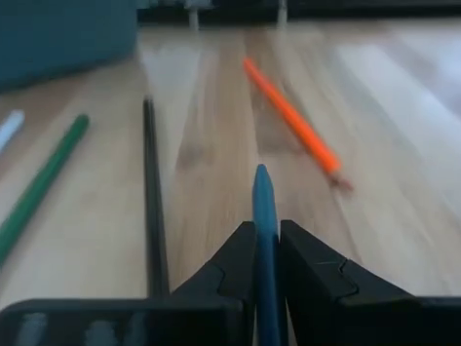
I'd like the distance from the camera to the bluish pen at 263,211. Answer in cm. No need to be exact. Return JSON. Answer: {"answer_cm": 11}
